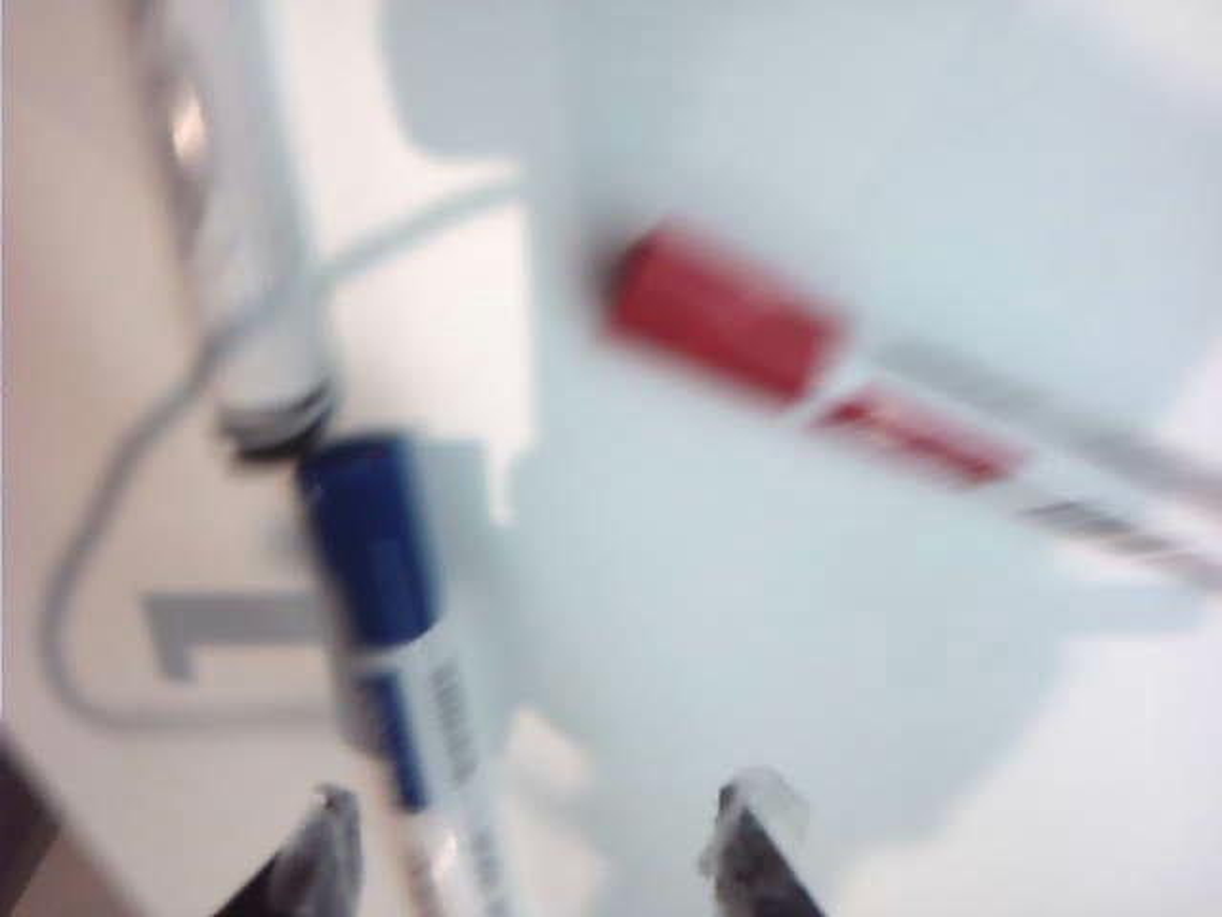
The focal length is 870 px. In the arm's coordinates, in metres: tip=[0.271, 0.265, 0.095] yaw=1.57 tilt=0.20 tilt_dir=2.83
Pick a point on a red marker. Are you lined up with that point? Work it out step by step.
Red marker: pixel (766, 342)
Going straight down, the gripper lands at: (556, 547)
Error right in the image ≈ 0.031 m
Error up in the image ≈ 0.040 m
Image right, in the arm's axes = (cos(yaw), sin(yaw)) = (cos(1.57), sin(1.57)) = (0.001, 1.000)
Image up, in the arm's axes = (-sin(yaw), cos(yaw)) = (-1.000, 0.001)
Move = error right × image right + error up × image up = 0.031 × (0.001, 1.000) + 0.040 × (-1.000, 0.001) = (-0.040, 0.031) m
Goal = tip + move = (0.271, 0.265) + (-0.040, 0.031) = (0.231, 0.296) m
Length of the move = √((-0.040)² + 0.031²) = 0.051 m
Lined up (within 0.02 m)? 0.051 ≥ 0.02, so no
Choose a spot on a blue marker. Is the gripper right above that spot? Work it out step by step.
Blue marker: pixel (394, 633)
Going straight down, the gripper lands at: (556, 547)
Error right in the image ≈ -0.027 m
Error up in the image ≈ -0.011 m
Image right, in the arm's axes = (cos(yaw), sin(yaw)) = (cos(1.57), sin(1.57)) = (0.001, 1.000)
Image up, in the arm's axes = (-sin(yaw), cos(yaw)) = (-1.000, 0.001)
Move = error right × image right + error up × image up = -0.027 × (0.001, 1.000) + (-0.011) × (-1.000, 0.001) = (0.011, -0.027) m
Goal = tip + move = (0.271, 0.265) + (0.011, -0.027) = (0.282, 0.238) m
Length of the move = √(0.011² + (-0.027)²) = 0.029 m
Lined up (within 0.02 m)? 0.029 ≥ 0.02, so no
